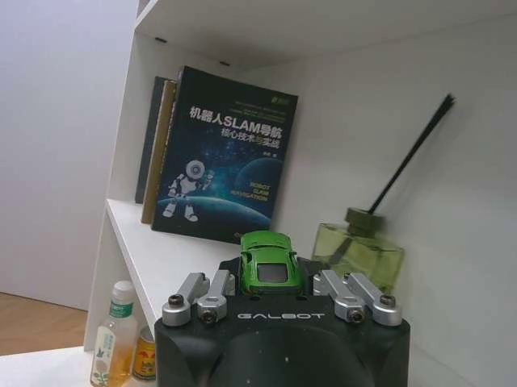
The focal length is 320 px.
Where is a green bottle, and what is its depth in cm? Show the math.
Pixel: (352, 249)
Edges: (318, 230), (401, 261)
Size in pixels = √((401 − 318)² + (261 − 230)²) = 89 px
Actual size ≈ 9.9 cm
Depth = focal length × actual size / size in pixels = 320 × 9.9 / 89 = 35.6 cm
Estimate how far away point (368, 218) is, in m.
0.339
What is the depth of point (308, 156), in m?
0.486
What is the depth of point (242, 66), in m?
0.662
